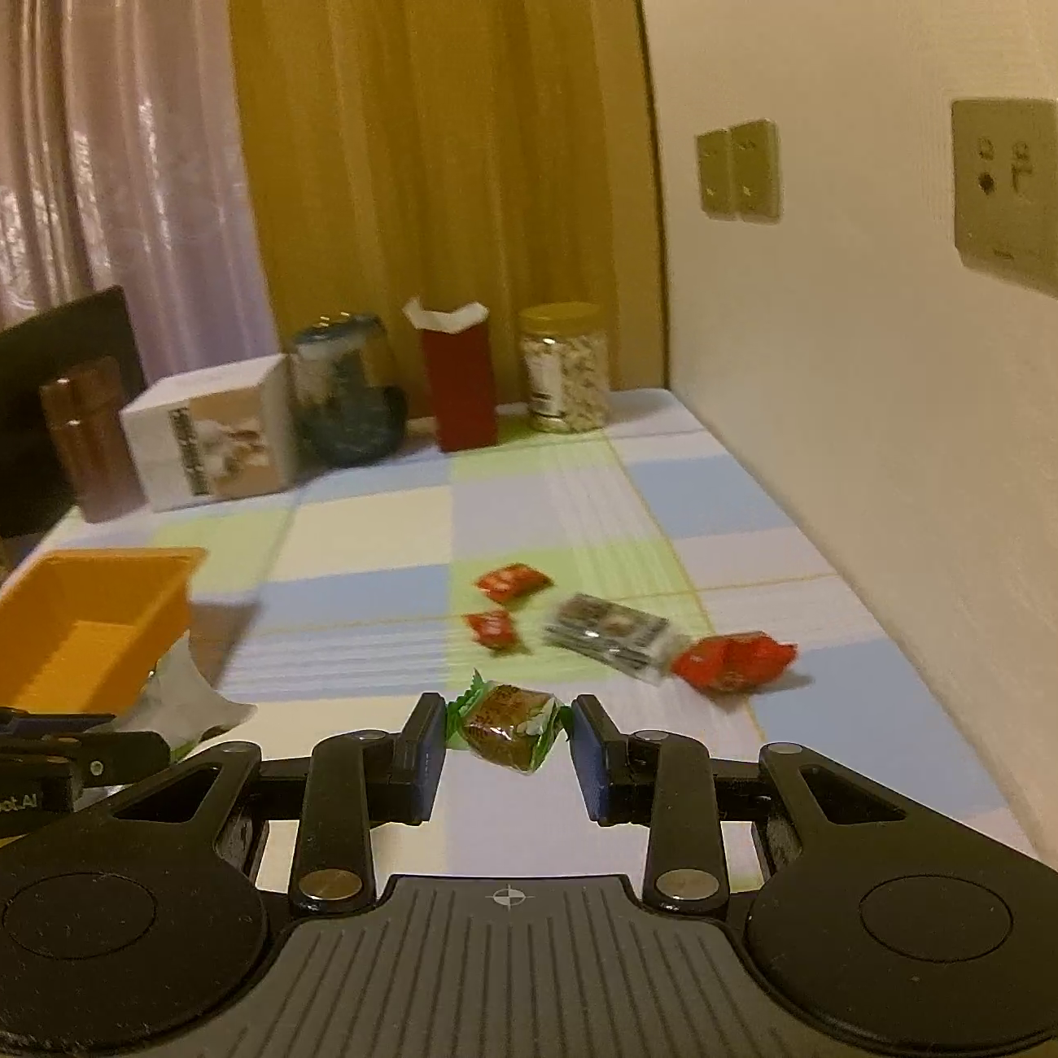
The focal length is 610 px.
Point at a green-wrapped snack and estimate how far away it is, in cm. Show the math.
Location: (511, 725)
Opposite edges: (490, 760), (515, 687)
Apparent span = sqrt((515 - 490)^2 + (760 - 687)^2) = 77 px
Actual span: about 1.8 cm
Distance = focal length * actual span / apparent span = 610 * 1.8 / 77 = 14.3 cm
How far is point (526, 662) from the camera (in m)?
0.384
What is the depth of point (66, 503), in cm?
87.9
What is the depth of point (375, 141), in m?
0.591
